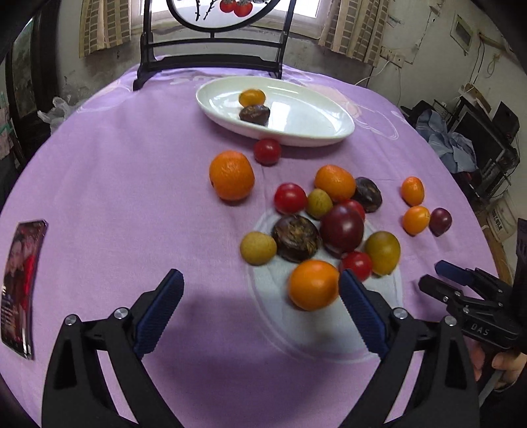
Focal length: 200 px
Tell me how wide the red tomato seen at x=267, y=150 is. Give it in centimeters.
3.1 cm
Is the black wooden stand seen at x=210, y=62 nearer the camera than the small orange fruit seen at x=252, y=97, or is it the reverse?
The small orange fruit
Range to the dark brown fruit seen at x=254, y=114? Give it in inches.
9.6 in
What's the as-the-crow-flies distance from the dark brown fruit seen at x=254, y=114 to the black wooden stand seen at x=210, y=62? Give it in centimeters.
30.8 cm
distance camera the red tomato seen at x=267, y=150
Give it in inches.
8.5 in
